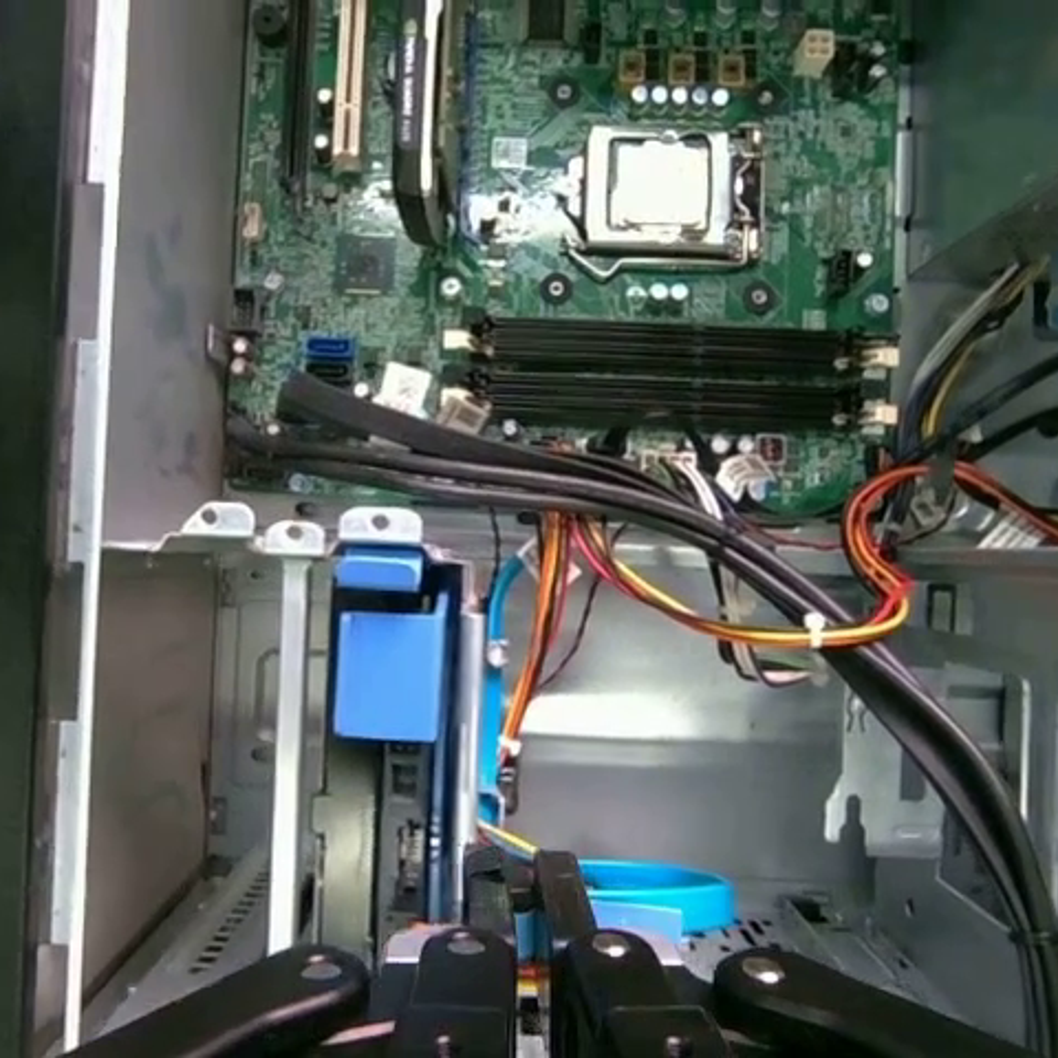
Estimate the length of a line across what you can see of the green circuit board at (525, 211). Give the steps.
Physical size ≈ 24.4 cm
Endpoints: (239, 211), (893, 211)
Size in pixels = 893 − 239 = 654 px
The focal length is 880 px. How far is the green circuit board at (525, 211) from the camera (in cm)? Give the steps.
Depth = focal length × physical size / size in pixels = 880 × 24.4 / 654 = 32.8 cm
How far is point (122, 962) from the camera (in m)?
0.23
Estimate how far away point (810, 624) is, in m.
0.23
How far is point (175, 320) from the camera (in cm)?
27.8
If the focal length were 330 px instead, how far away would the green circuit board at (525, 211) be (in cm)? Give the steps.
Depth = focal length × physical size / size in pixels = 330 × 24.4 / 654 = 12.3 cm
